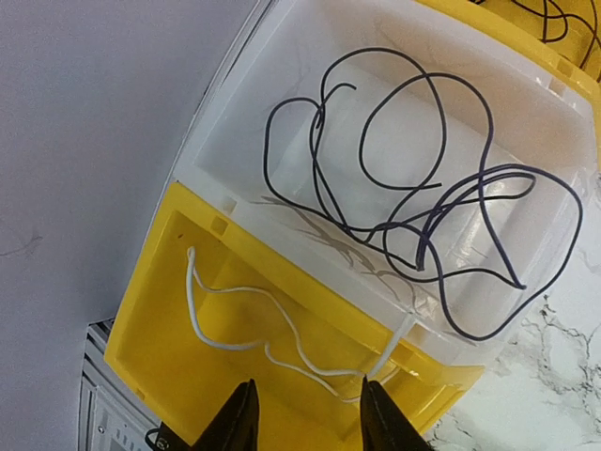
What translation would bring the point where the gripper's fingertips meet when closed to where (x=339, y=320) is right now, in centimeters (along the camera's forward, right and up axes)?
(2.2, 1.1, 2.0)

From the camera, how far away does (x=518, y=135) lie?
0.431 ft

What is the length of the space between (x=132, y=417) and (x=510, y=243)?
1.196 ft

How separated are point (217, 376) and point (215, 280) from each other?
0.220ft

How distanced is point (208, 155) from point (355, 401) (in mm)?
175

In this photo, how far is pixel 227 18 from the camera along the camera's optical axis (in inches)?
9.39

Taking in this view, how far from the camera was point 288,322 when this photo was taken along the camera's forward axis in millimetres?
202

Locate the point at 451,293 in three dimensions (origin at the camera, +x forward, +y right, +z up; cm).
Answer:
(17.0, 8.5, -3.6)

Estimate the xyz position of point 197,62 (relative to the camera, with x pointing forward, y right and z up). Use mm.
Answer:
(241, -96, 149)

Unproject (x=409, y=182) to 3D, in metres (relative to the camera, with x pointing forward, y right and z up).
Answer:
(0.177, 0.060, 0.028)

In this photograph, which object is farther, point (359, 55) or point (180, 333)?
point (180, 333)

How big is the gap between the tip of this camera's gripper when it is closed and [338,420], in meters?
0.129

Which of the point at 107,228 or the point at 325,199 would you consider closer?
the point at 325,199

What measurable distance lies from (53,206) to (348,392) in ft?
0.818

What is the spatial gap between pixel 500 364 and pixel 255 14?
351 mm

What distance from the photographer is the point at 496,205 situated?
16.4 cm

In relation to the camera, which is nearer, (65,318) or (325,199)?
(325,199)

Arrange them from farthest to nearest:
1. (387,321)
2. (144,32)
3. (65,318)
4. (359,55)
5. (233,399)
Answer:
(65,318), (144,32), (359,55), (387,321), (233,399)

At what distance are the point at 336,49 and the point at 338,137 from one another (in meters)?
0.055

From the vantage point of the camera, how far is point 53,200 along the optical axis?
7.12 inches

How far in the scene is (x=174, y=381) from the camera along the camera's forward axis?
0.538ft

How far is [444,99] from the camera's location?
14.9 cm

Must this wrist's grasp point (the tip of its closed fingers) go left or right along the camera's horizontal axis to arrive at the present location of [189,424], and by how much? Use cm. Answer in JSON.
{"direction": "left", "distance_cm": 6.4}

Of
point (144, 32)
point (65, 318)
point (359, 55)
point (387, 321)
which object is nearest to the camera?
point (387, 321)

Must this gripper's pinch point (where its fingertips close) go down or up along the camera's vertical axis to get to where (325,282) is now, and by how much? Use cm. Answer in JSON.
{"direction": "up", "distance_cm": 3.4}

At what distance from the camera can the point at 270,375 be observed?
0.677 feet

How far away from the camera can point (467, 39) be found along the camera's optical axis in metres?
0.099
